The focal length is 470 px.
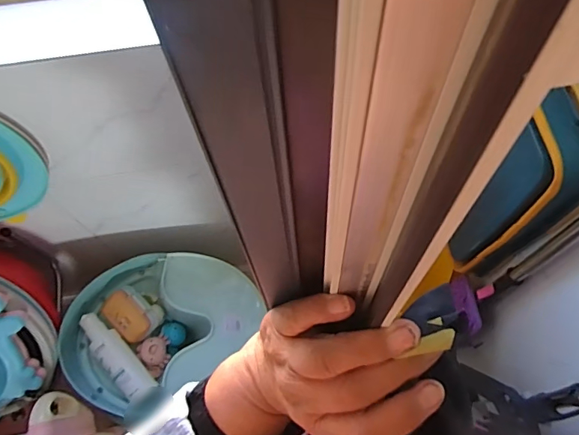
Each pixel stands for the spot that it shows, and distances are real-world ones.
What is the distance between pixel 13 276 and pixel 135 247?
10.36 inches

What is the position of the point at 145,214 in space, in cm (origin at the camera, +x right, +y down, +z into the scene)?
(-32.9, -0.5, 113.5)

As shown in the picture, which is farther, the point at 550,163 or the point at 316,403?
the point at 550,163

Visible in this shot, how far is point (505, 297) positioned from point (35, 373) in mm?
967

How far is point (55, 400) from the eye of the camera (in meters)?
1.01

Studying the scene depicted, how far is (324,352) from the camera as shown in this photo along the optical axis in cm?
23.8

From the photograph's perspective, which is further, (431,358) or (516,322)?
(516,322)

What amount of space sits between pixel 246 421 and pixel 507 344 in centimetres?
81.7

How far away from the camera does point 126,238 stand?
1.20 meters

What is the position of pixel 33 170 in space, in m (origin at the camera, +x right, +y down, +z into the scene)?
(-0.428, -0.079, 0.839)

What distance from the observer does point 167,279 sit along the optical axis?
3.702 feet

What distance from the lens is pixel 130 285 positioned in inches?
46.16

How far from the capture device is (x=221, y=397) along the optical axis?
333 mm

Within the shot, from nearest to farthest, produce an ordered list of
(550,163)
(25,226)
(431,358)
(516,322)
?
(431,358) < (550,163) < (516,322) < (25,226)

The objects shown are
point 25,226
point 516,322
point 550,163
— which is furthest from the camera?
point 25,226

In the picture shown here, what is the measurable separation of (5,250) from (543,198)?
108.8 centimetres

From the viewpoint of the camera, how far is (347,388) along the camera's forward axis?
0.775 ft

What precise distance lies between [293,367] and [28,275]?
1.07m

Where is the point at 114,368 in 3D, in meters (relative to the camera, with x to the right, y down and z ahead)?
(-0.372, 0.328, 1.056)

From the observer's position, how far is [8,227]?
3.440ft

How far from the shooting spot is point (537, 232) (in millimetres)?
689

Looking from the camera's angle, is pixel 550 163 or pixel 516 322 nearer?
pixel 550 163

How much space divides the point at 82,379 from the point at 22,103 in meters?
0.58
